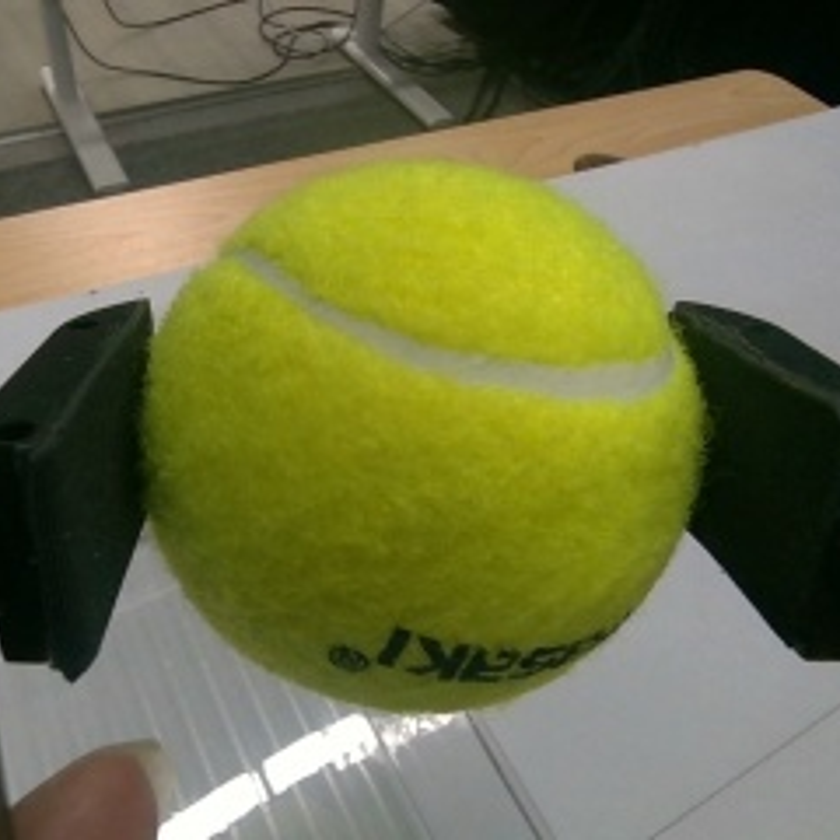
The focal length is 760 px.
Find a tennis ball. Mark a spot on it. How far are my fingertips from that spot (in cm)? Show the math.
Where the fingertips would meet: at (394, 387), depth ≈ 10.8 cm
Tennis ball: at (425, 397), depth ≈ 7.7 cm
Ahead = object depth - fingertip depth = 7.7 - 10.8 = -3.1 cm
Right of the fingertips ≈ 0.2 cm
Down from the fingertips ≈ 0.2 cm
Total distance = sqrt(ahead^2 + right^2 + down^2) = sqrt((-3.1)^2 + 0.2^2 + 0.2^2) = 3.1 cm
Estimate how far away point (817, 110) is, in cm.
61.0
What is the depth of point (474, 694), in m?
0.090
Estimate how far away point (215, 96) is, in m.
1.863
